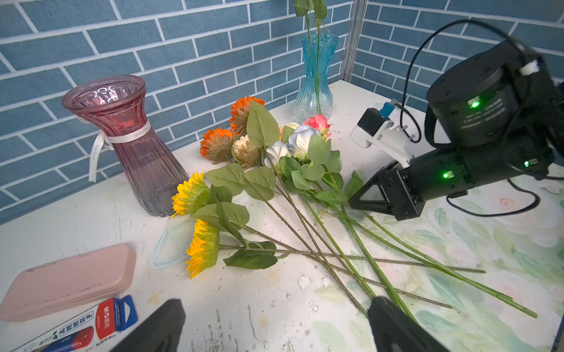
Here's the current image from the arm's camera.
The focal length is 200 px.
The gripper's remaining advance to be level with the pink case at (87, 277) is 144 mm.
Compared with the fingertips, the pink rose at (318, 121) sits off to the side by 102 mm right.
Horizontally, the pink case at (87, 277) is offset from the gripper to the left.
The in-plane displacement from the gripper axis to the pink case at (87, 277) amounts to 281 mm left and 155 mm down.
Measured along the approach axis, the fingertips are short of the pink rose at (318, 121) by 425 mm.
